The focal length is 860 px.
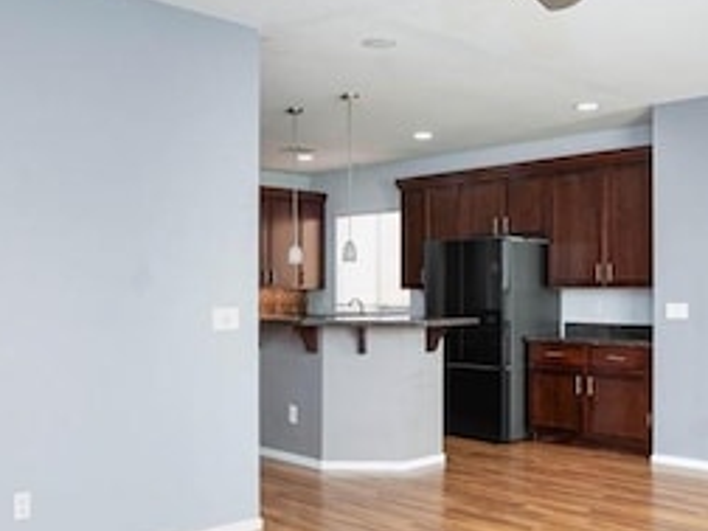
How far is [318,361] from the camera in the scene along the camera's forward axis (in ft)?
19.5

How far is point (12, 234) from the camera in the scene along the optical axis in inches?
143

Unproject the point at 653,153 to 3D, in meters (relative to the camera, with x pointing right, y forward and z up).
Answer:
(2.29, 6.54, 0.85)

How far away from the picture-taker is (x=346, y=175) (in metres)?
9.49

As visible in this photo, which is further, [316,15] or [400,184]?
[400,184]

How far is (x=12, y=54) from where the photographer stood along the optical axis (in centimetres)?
367

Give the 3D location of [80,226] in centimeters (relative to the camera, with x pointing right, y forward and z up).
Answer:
(-121, 385, 17)

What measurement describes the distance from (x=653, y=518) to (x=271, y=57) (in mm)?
3418

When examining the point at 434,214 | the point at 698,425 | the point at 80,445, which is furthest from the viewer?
the point at 434,214

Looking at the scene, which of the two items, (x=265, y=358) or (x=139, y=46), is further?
(x=265, y=358)

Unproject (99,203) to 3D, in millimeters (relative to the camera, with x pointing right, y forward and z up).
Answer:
(-1144, 3917, 274)

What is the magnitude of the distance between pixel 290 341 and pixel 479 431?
2065 mm

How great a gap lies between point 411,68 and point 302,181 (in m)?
4.47

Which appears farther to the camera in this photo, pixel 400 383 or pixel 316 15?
pixel 400 383

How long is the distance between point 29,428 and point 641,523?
10.4 feet

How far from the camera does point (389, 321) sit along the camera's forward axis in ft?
19.4

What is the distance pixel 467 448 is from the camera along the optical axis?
689cm

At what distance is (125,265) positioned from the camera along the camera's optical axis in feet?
13.1

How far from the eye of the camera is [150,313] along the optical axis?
407cm

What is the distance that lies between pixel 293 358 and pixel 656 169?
302 cm

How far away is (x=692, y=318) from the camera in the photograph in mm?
6134

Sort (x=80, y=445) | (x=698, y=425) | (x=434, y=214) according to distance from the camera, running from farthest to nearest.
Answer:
1. (x=434, y=214)
2. (x=698, y=425)
3. (x=80, y=445)

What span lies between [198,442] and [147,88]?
1.72 meters
